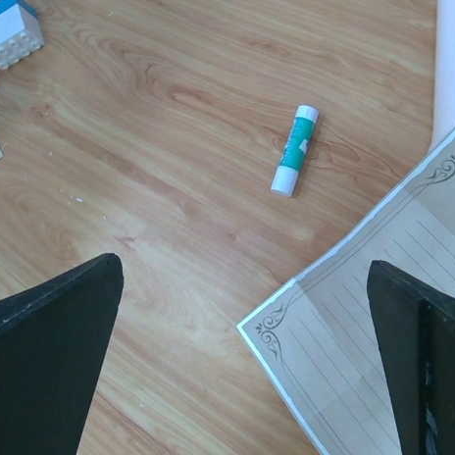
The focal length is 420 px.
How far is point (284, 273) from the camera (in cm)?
37.2
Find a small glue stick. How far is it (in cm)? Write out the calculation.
Pixel: (296, 146)
Endpoints: (279, 194), (310, 107)
Size in pixels = √((310 - 279)² + (194 - 107)²) = 92 px
Real size ≈ 8.3 cm
Distance from the camera = focal length · real size / size in pixels = 420 · 8.3 / 92 = 37.9 cm
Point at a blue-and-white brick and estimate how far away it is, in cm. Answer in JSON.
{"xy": [8, 30], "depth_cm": 47.5}
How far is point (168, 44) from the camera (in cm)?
45.2
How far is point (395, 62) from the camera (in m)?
0.382
